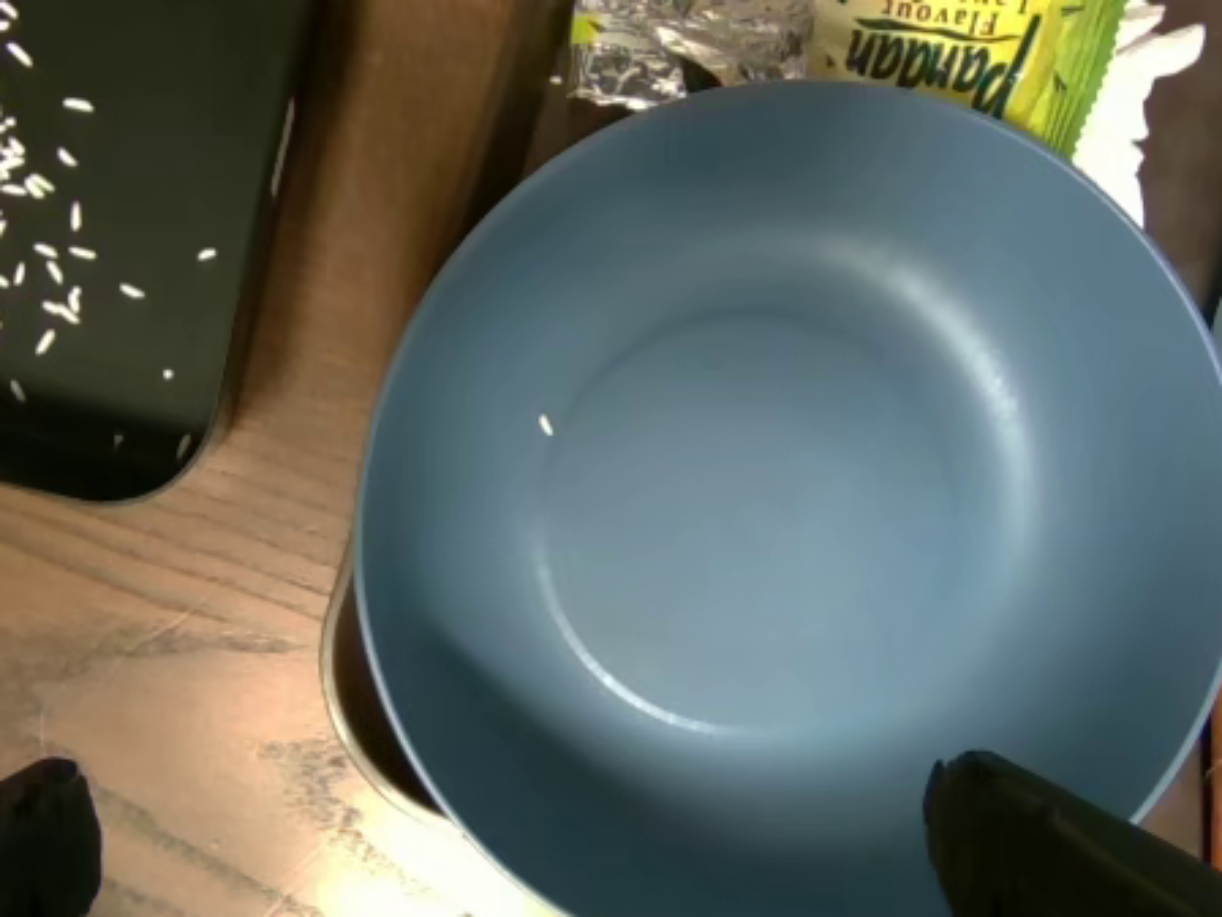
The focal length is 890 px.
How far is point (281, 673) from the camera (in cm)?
24.3
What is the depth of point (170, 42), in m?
0.23
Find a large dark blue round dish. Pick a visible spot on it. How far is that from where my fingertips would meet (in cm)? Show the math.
Where the fingertips would meet: pixel (498, 804), depth ≈ 9.5 cm
Large dark blue round dish: pixel (806, 518), depth ≈ 24.2 cm
Forward = object depth - fingertip depth = 24.2 - 9.5 = 14.7 cm
Right of the fingertips ≈ 8.3 cm
Down from the fingertips ≈ -2.6 cm
Total distance = √(forward² + right² + down²) = √(14.7² + 8.3² + (-2.6)²) = 17.1 cm
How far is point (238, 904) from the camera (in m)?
0.25
